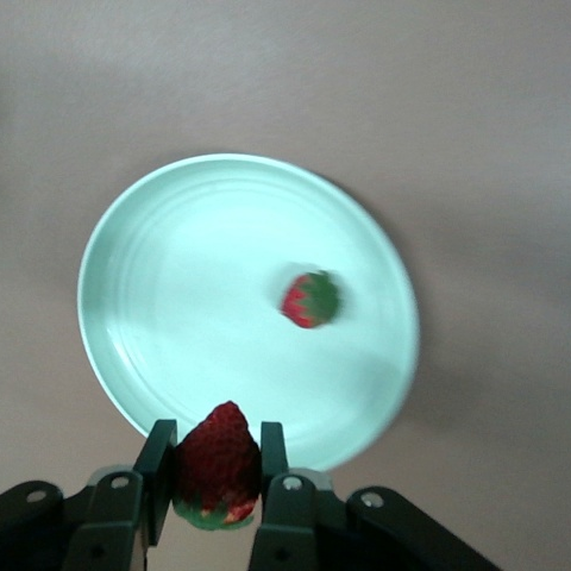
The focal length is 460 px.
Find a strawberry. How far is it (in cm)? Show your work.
Position in the image: (218, 459)
Opposite edges: (216, 407), (216, 528)
Size in pixels = 528 − 407 = 121 px
Physical size ≈ 3.8 cm
Depth = focal length × physical size ÷ size in pixels = 460 × 3.8 ÷ 121 = 14.4 cm
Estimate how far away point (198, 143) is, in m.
0.262
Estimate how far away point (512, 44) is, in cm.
21.1
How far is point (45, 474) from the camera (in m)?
0.377
